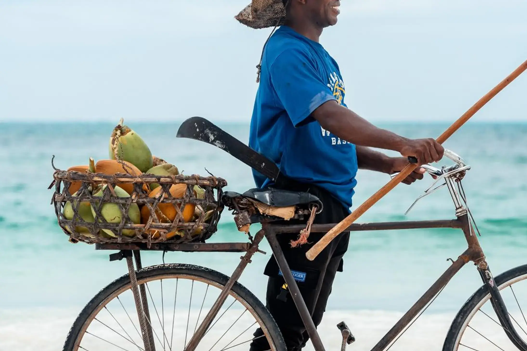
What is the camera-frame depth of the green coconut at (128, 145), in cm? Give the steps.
Opposite edges: (113, 128), (151, 167)
Real span across the view ≈ 19.1 cm
Span in the image = sqrt((151 - 113)^2 + (167 - 128)^2) = 54 px
Focal length ≈ 1560 px
Distance = focal length * real span / span in the image = 1560 * 19.1 / 54 = 551.8 cm
